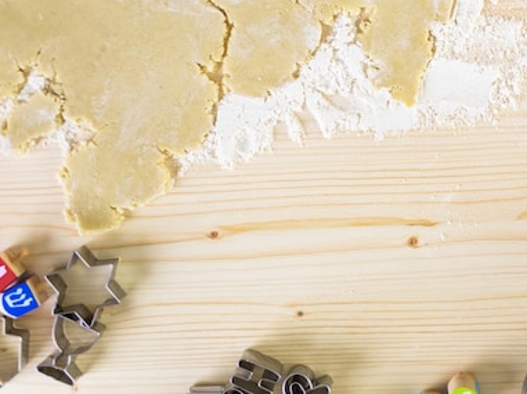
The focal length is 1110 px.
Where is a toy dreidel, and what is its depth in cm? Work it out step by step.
Pixel: (24, 297)
Edge pixels: (0, 310), (47, 285)
Apparent size = sqrt((47 - 0)^2 + (310 - 285)^2) = 53 px
Actual size ≈ 4.4 cm
Depth = focal length * actual size / apparent size = 1110 * 4.4 / 53 = 92.2 cm
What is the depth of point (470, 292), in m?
0.944
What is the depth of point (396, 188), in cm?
93.5
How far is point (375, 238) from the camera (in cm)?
93.6
